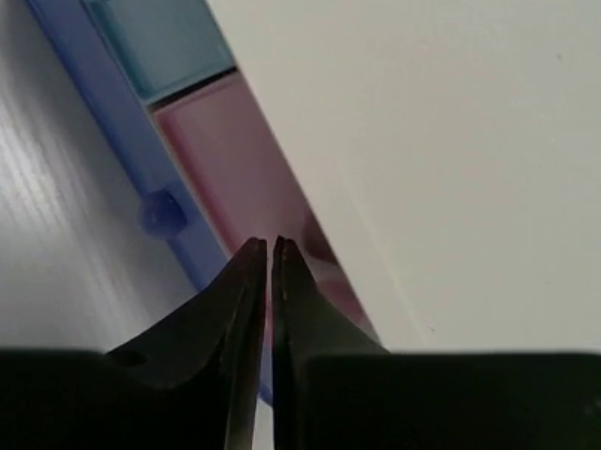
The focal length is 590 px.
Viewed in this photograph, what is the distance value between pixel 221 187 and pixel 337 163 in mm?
55

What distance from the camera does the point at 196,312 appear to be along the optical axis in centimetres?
9.6

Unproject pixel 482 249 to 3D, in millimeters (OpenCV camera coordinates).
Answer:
(45, 6, 145)

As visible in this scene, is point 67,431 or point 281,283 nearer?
point 67,431

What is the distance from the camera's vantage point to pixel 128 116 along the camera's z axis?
21.2 centimetres

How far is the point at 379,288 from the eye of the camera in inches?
5.13

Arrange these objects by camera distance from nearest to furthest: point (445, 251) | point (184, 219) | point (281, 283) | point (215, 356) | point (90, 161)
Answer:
point (215, 356), point (281, 283), point (445, 251), point (184, 219), point (90, 161)

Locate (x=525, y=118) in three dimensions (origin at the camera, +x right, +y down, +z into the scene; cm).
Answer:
(5.8, -2.8, 14.9)

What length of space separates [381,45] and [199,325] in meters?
0.074

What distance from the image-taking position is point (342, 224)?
0.125 metres

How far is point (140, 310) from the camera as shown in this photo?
26.5cm

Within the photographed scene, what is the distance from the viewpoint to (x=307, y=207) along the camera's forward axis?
0.433 feet

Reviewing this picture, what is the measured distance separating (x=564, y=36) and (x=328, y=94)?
3.03 inches

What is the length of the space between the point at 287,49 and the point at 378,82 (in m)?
0.023

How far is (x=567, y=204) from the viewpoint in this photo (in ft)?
0.521

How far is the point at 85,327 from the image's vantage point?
0.254 m

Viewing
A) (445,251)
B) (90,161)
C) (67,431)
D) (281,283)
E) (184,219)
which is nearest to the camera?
(67,431)

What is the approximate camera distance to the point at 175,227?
0.227 metres

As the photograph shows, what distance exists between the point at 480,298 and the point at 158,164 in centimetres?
12.8

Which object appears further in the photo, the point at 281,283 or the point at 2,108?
the point at 2,108

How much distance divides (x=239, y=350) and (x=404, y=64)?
80 millimetres

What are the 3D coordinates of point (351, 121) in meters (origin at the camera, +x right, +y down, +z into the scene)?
(0.011, -0.022, 0.125)

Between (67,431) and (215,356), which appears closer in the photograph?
(67,431)
